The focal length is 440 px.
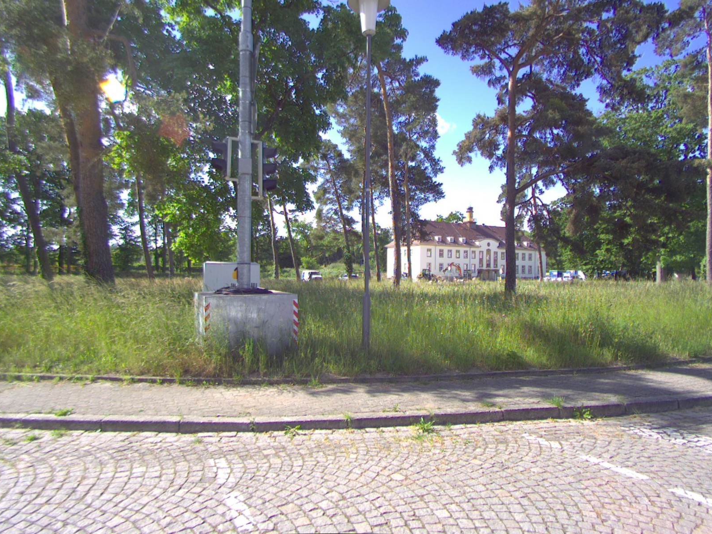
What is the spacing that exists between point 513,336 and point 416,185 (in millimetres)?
48991

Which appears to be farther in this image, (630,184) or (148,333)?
(630,184)

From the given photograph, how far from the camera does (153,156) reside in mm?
10066

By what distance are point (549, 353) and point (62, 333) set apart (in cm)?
767

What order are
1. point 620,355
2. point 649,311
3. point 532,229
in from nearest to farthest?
point 620,355
point 649,311
point 532,229

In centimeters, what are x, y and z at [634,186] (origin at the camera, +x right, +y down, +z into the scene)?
(975, -272, 1579)

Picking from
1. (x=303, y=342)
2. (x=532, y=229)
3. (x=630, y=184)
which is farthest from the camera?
(x=532, y=229)

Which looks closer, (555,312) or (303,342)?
(303,342)

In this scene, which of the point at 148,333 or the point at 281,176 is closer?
the point at 148,333

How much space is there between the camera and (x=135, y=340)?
6.46m

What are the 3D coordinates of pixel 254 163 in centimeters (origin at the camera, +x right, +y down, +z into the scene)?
(-165, -161, 709)

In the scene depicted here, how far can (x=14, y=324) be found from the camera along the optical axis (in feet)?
21.8

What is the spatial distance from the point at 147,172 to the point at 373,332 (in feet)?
21.5

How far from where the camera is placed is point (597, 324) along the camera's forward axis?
7.86 meters

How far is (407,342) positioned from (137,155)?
721cm

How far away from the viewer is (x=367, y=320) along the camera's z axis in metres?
7.72

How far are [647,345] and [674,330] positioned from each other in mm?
1797

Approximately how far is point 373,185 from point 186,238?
34881 millimetres

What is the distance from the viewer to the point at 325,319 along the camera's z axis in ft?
26.5

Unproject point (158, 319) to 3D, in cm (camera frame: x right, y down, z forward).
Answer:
(-285, 72, 621)

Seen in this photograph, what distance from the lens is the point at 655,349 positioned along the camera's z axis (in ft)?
25.3

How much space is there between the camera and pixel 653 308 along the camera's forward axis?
942cm

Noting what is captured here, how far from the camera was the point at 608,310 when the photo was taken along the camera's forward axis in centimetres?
859
